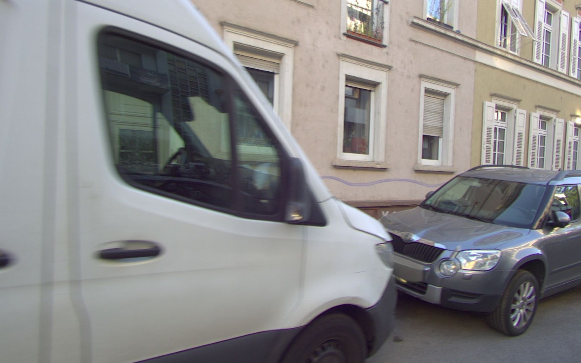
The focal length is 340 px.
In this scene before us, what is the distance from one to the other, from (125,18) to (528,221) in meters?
4.19

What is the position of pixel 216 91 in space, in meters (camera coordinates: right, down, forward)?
(-0.34, -0.39, 1.54)

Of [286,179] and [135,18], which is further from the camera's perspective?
[286,179]

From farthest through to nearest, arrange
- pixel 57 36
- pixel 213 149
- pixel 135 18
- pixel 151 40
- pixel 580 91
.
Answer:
pixel 580 91 → pixel 213 149 → pixel 151 40 → pixel 135 18 → pixel 57 36

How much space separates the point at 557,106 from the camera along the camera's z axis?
469 inches

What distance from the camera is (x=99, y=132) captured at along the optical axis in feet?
4.42

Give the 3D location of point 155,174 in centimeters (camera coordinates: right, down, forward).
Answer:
(-59, -3, 148)

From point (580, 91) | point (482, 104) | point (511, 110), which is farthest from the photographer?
point (580, 91)

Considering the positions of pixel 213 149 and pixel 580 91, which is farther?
pixel 580 91

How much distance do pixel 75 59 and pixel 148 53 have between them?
0.30m

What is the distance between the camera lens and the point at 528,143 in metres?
10.8

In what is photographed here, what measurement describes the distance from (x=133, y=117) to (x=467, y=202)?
509 centimetres

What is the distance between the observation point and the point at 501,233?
3.43 meters

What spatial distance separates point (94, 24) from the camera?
4.27 feet

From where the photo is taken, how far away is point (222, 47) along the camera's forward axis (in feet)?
5.37

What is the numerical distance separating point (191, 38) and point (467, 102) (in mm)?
9510

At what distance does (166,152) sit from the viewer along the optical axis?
1.49 m

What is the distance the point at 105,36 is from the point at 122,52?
0.25 ft

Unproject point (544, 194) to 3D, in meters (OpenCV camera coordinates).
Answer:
(3.02, 0.15, 4.04)

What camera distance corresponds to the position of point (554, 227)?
383 centimetres

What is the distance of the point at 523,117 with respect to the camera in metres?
10.7

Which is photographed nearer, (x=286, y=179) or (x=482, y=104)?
(x=286, y=179)

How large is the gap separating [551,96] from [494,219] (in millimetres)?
10717
